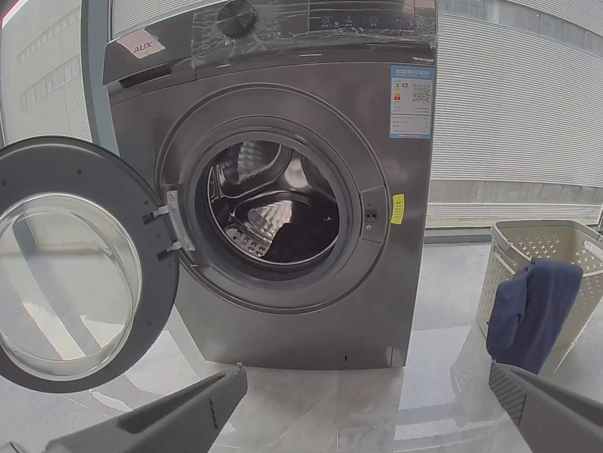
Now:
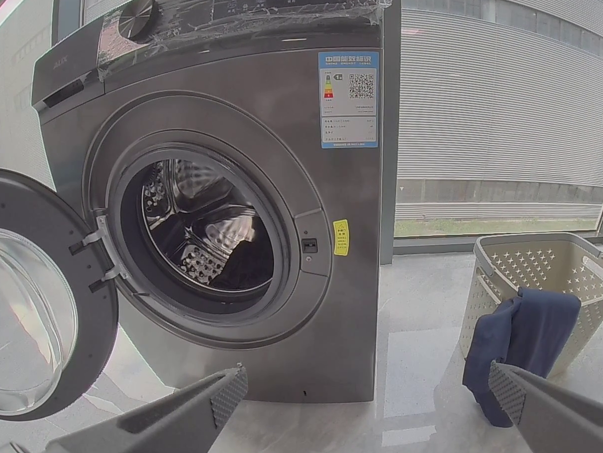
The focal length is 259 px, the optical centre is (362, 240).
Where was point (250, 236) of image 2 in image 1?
[291, 219]
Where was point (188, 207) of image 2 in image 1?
[233, 192]
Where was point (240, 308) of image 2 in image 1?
[296, 276]
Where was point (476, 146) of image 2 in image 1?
[487, 144]
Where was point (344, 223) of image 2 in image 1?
[401, 197]
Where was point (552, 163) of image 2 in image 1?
[555, 161]
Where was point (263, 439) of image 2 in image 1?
[305, 404]
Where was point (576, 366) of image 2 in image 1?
[581, 340]
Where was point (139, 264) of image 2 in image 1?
[205, 236]
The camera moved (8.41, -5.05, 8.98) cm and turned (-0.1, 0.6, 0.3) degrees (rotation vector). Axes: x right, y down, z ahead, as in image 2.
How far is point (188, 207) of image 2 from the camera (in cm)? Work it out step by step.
Same point in image 1: (233, 192)
Lens distortion: too large to triangulate
Depth by eye ~ 61.6 cm
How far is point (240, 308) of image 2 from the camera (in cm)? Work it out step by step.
Same point in image 1: (296, 276)
Lens distortion: too large to triangulate
Depth by eye ~ 43.9 cm
